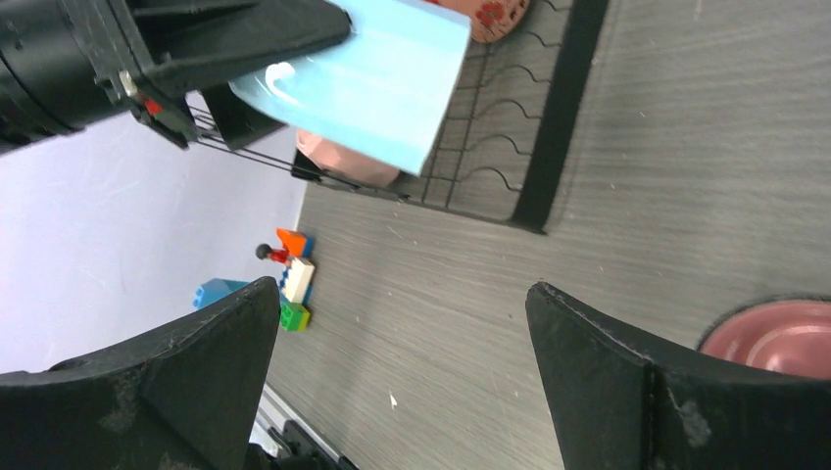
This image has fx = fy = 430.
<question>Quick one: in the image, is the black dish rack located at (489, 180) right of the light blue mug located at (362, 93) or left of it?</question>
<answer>right</answer>
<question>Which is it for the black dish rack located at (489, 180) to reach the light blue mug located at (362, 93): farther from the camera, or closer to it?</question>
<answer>closer</answer>
